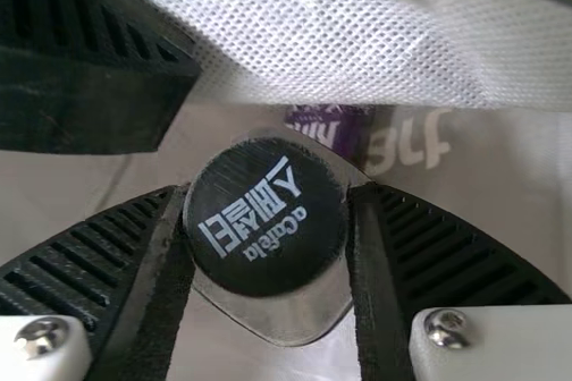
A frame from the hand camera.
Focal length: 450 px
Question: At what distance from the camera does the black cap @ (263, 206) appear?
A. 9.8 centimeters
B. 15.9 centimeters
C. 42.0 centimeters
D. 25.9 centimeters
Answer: A

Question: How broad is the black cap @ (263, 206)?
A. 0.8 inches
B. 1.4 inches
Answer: B

